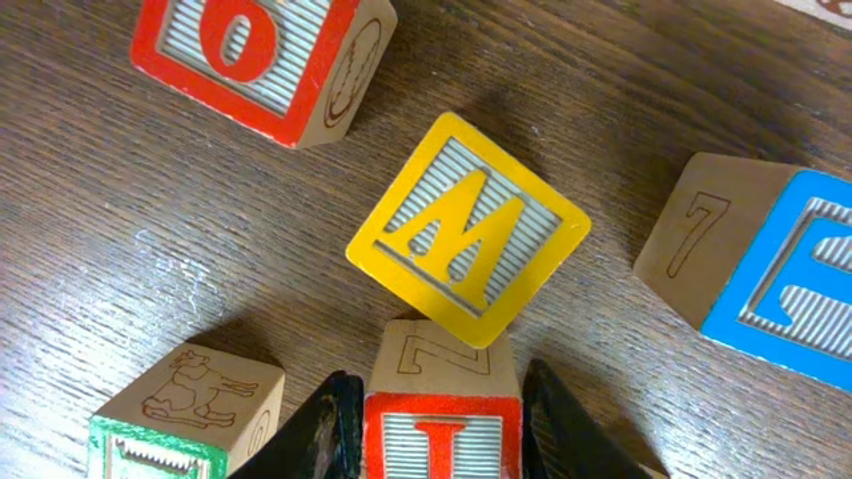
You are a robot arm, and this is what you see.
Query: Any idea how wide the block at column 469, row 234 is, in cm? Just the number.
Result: 2.9
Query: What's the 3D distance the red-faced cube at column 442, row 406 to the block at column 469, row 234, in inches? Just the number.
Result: 1.2
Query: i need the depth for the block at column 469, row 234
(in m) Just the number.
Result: 0.070
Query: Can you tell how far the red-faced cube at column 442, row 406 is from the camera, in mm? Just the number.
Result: 77
